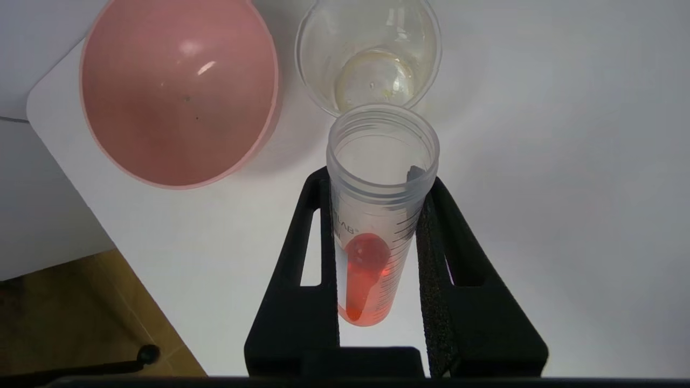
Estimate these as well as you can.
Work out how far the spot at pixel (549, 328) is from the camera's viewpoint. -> 286 mm
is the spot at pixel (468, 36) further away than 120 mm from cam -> yes
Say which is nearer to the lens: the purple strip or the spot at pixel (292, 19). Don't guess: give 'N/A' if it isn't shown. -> N/A
